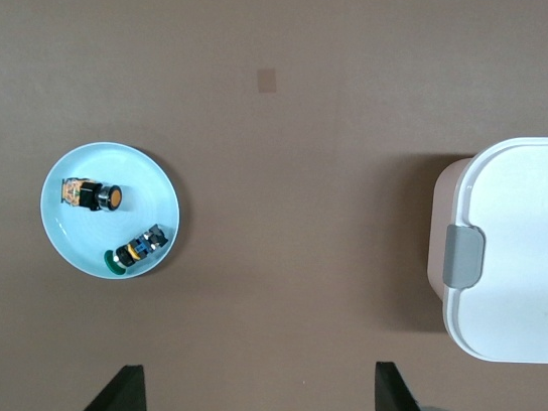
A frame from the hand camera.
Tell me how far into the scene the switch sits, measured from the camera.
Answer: can't see any switch
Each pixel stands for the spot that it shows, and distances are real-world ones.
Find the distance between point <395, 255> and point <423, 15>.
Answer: about 31.5 cm
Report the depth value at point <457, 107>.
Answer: about 51.0 cm
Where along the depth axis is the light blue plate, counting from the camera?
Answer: about 55.0 cm
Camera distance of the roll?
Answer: no roll in this image
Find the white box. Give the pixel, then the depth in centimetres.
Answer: <526, 249>, 38.7 cm
